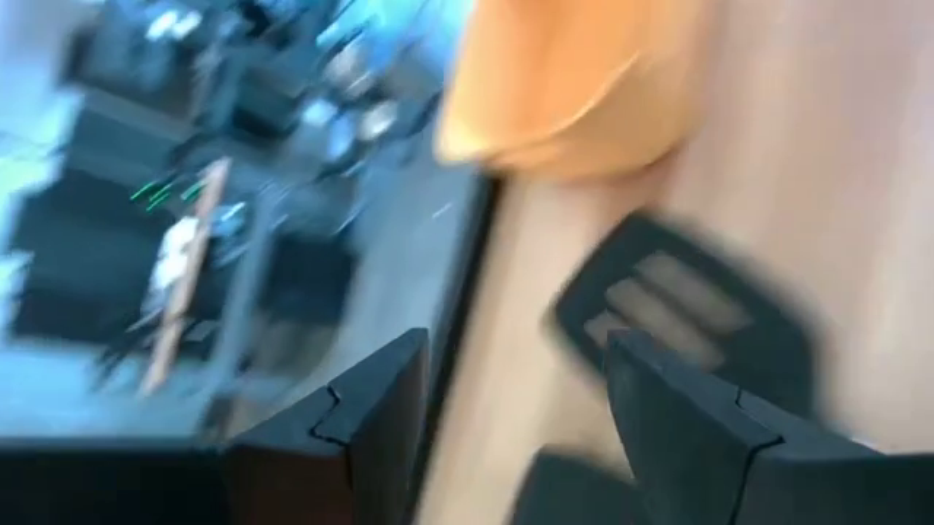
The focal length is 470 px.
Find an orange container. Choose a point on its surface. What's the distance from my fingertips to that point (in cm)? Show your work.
Where the fingertips would meet: at (515, 349), depth ≈ 11.0 cm
Orange container: at (568, 80), depth ≈ 34.4 cm
Forward = object depth - fingertip depth = 34.4 - 11.0 = 23.4 cm
Right of the fingertips ≈ 6.1 cm
Down from the fingertips ≈ -15.5 cm
Total distance = sqrt(forward^2 + right^2 + down^2) = sqrt(23.4^2 + 6.1^2 + (-15.5)^2) = 28.7 cm
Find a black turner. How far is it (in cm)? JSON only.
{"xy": [686, 315], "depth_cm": 20.3}
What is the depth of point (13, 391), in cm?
242.0
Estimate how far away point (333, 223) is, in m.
2.915
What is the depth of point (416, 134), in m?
2.474
